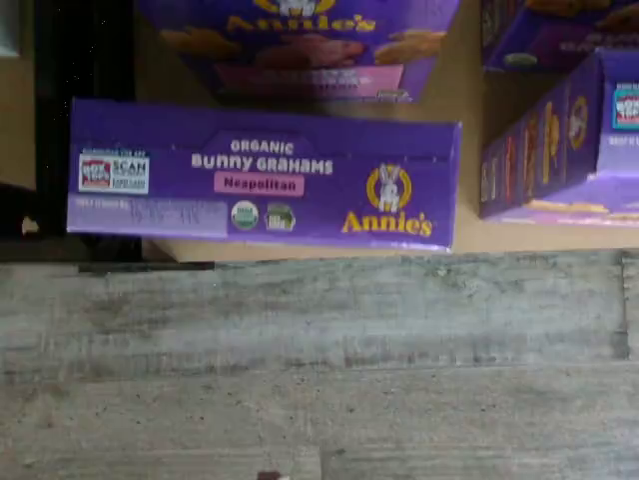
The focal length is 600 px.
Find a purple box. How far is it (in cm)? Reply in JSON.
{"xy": [221, 175], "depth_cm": 20.9}
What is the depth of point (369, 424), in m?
0.474
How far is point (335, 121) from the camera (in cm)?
20.9
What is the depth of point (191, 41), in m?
0.293
